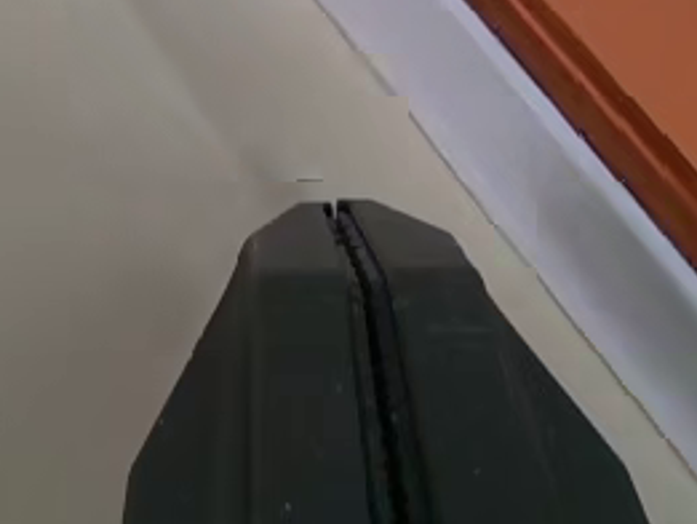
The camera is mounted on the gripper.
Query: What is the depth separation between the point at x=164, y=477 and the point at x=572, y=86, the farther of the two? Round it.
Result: Subtracting the depth of the point at x=164, y=477 from that of the point at x=572, y=86 gives 5 centimeters.
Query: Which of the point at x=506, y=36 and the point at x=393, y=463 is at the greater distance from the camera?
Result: Out of the point at x=506, y=36 and the point at x=393, y=463, the one further from the camera is the point at x=506, y=36.
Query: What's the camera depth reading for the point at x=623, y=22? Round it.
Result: The depth of the point at x=623, y=22 is 12 centimeters.
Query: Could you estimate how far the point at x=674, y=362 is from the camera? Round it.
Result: The point at x=674, y=362 sits 12 centimeters from the camera.
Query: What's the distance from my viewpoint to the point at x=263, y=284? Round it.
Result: From the viewpoint of this photo, the point at x=263, y=284 is 8 centimeters away.
